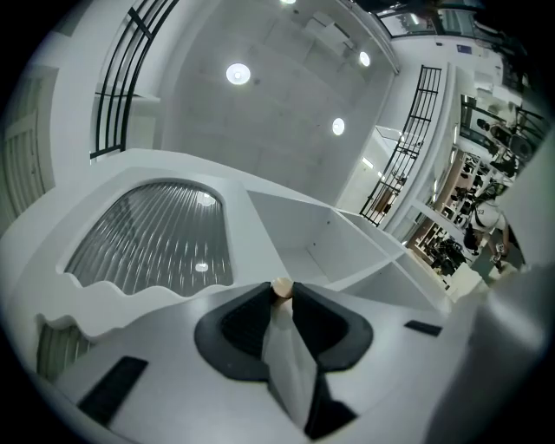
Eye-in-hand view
Which object lies further away from the lens, the point at (237, 227) or the point at (318, 174)? -> the point at (318, 174)
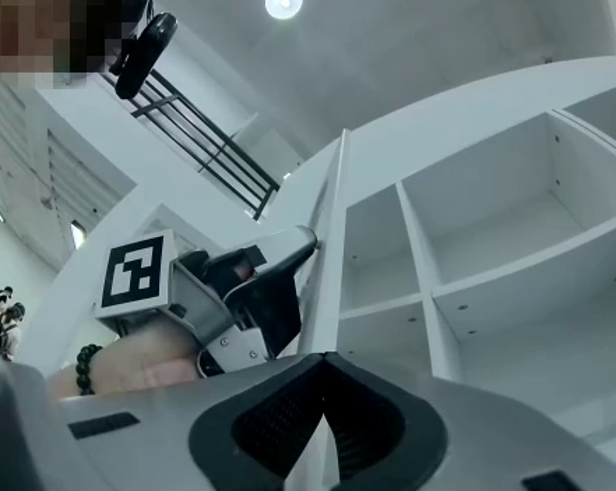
Which object lies further away from the lens, the point at (243, 275) or the point at (245, 352)? -> the point at (243, 275)
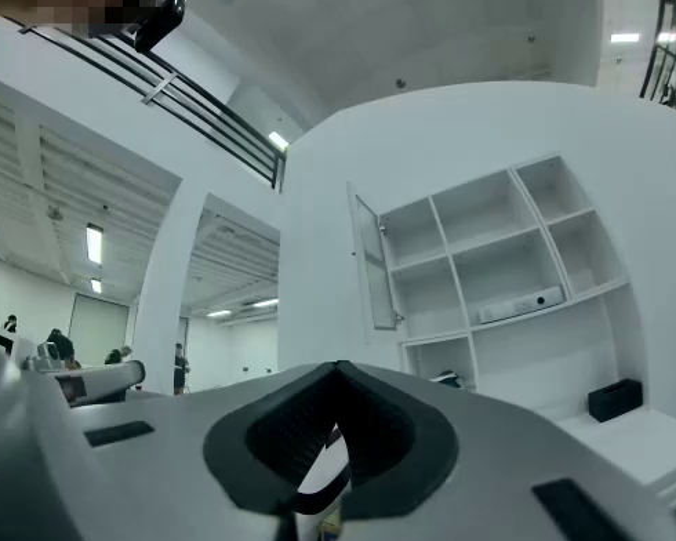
Which object lies further away from the lens, the point at (420, 220) or the point at (512, 367)? -> the point at (420, 220)
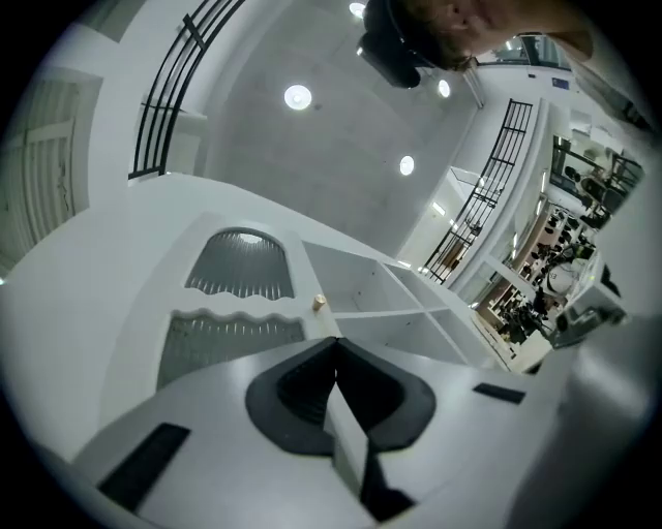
Which object lies further away from the lens, the point at (208, 141) or the point at (280, 360)? -> the point at (208, 141)
